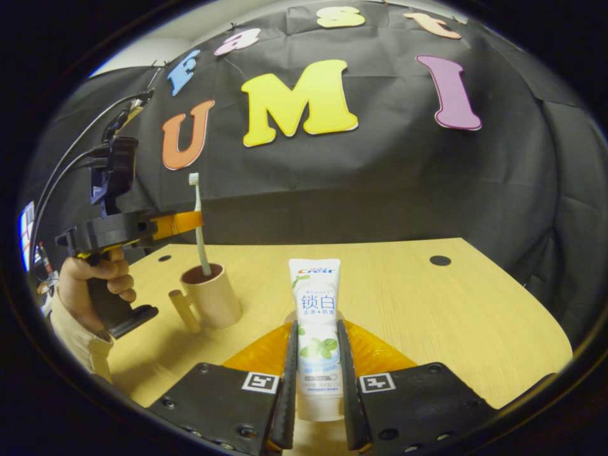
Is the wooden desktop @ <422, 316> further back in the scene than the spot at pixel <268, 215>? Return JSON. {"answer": false}
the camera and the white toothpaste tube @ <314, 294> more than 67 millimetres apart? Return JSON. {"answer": true}
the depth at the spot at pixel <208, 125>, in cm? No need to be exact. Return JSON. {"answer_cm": 61}
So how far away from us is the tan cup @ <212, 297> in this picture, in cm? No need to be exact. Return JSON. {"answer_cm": 26}
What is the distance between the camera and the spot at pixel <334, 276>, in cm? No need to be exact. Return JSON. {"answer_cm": 16}
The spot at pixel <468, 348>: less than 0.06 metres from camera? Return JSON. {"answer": false}
